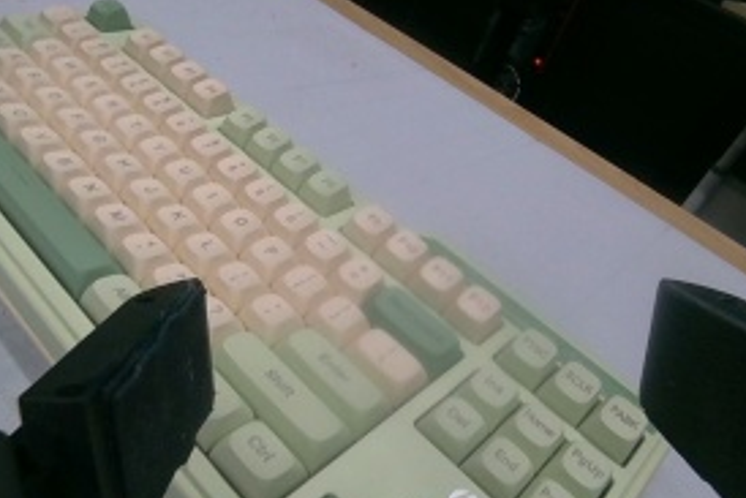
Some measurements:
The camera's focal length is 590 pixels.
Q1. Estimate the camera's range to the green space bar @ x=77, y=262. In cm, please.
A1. approximately 19.3cm

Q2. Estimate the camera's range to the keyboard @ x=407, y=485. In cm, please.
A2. approximately 17.4cm

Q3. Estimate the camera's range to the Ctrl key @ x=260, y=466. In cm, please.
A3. approximately 15.9cm

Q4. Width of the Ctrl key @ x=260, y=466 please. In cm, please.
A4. approximately 2.2cm

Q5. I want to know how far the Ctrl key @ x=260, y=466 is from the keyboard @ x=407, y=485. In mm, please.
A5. approximately 44mm

